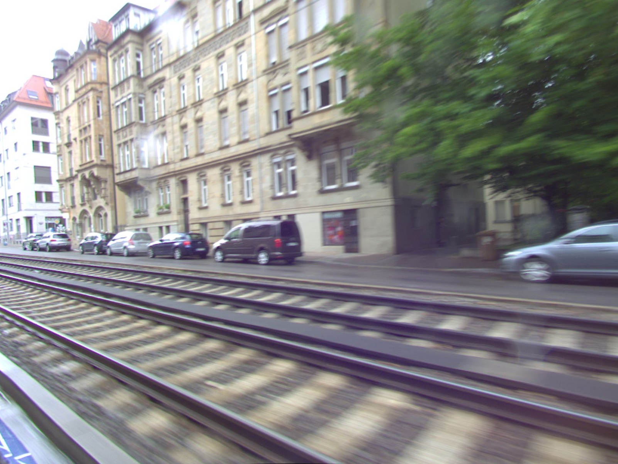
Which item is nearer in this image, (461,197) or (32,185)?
(461,197)

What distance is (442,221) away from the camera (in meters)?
21.7

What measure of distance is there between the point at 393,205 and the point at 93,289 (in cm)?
1201

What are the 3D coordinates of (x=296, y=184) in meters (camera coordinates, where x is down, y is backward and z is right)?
(-2.89, -23.97, -0.77)

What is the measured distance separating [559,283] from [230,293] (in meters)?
7.90

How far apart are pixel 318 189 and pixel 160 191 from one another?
16.1m

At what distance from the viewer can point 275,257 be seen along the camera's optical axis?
1533 centimetres

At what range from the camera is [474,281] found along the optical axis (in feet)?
32.7

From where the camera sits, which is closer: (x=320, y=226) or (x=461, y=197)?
(x=320, y=226)

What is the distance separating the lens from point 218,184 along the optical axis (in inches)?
985

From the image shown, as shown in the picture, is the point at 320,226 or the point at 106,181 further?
the point at 106,181

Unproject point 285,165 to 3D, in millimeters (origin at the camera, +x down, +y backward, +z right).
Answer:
(-3580, -21278, -1327)

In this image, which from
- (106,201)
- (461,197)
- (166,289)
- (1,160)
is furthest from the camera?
(1,160)

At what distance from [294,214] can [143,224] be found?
17.0m

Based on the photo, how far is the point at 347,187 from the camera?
19.0 m

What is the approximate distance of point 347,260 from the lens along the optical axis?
1694 cm

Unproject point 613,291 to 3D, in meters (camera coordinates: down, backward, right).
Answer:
(1.24, -8.48, 6.52)

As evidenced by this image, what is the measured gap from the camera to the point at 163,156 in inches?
1162

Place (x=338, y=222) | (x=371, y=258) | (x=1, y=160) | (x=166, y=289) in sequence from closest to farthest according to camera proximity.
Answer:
(x=166, y=289), (x=371, y=258), (x=338, y=222), (x=1, y=160)

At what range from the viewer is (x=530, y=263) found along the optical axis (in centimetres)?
957

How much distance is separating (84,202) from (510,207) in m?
40.5

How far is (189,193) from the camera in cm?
2729

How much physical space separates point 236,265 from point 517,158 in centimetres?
1139
